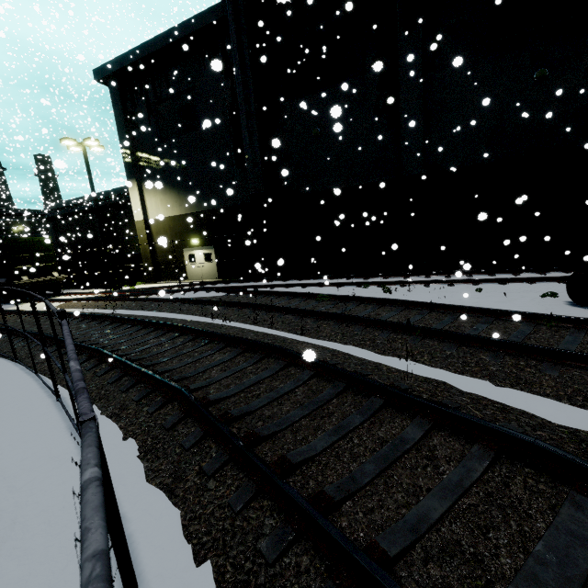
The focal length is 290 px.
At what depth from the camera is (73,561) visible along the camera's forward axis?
2.54m

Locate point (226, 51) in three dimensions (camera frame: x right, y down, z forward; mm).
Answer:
(-3973, -14243, 17297)

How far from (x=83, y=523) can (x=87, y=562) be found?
94 millimetres

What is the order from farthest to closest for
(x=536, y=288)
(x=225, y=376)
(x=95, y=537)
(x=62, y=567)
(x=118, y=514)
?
1. (x=536, y=288)
2. (x=225, y=376)
3. (x=62, y=567)
4. (x=118, y=514)
5. (x=95, y=537)

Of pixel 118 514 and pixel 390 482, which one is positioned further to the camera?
pixel 390 482

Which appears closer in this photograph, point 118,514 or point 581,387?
point 118,514

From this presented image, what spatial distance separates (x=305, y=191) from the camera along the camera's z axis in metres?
17.7

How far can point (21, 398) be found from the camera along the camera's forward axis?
19.0ft

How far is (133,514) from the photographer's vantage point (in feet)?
9.68

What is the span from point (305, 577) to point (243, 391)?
2.99 metres

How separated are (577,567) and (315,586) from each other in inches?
71.7

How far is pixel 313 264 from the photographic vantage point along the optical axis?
1847 cm

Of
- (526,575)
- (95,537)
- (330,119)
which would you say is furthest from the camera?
(330,119)

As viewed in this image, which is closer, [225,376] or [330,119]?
[225,376]

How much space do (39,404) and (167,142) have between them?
20.7 metres

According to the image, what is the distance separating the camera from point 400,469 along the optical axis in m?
3.08

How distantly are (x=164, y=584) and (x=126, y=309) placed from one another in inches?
534

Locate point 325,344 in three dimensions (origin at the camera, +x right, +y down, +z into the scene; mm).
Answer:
(758, 1198, 7031)

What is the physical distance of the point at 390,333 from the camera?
22.5 ft

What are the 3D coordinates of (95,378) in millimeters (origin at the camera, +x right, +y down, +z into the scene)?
(-4221, 1784, 6238)

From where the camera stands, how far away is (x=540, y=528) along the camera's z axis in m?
2.36

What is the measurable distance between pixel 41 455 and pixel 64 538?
1.80 meters

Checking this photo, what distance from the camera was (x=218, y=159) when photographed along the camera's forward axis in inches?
774
